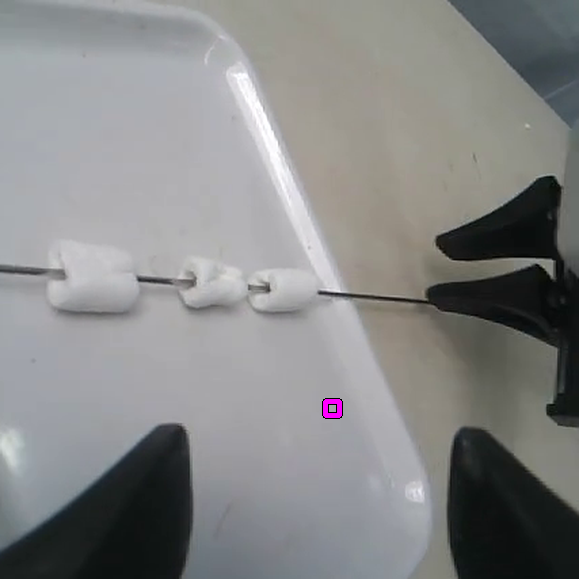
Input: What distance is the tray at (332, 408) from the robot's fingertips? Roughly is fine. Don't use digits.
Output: Seventeen centimetres
